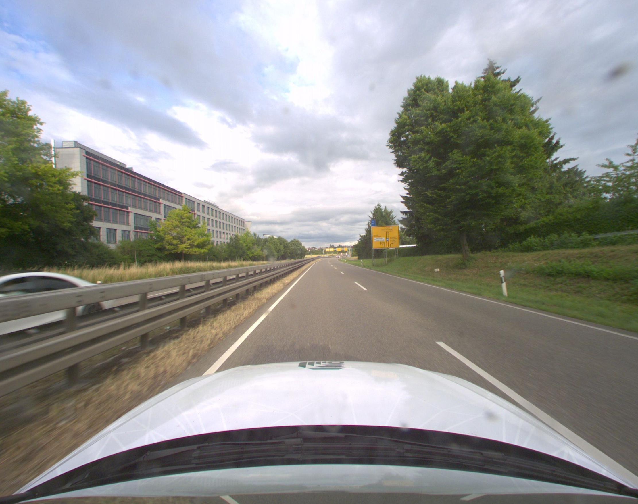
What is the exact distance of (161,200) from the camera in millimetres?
61469

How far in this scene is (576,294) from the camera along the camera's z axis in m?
10.4

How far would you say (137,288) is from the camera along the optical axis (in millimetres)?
4207

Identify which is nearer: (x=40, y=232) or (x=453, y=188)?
(x=453, y=188)

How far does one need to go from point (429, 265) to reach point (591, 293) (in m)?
16.4

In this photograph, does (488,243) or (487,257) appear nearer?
(487,257)

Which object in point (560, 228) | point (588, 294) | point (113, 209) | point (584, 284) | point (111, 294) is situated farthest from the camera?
point (113, 209)

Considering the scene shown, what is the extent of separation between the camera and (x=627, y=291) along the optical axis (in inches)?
356

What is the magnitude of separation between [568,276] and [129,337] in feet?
50.2

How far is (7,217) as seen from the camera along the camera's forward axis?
21.9m

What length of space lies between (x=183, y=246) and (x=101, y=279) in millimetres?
38205

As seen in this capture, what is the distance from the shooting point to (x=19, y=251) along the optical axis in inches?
881

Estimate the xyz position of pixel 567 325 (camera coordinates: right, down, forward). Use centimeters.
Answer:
(521, 154, 585)

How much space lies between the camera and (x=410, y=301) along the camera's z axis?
9.20 m

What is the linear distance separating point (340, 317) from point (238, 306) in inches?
131

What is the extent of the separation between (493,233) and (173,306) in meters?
28.9

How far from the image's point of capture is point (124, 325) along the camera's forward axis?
3.57 m

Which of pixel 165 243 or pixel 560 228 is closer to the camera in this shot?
pixel 560 228

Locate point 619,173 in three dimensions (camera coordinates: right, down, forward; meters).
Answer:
(18.02, -4.60, 16.82)

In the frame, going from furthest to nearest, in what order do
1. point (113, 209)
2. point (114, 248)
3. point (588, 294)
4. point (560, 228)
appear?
point (113, 209) → point (114, 248) → point (560, 228) → point (588, 294)

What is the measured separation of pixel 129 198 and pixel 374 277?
2010 inches

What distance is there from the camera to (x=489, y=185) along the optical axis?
1592 centimetres

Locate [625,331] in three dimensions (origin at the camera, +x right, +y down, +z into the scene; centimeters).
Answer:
(596, 153, 542)
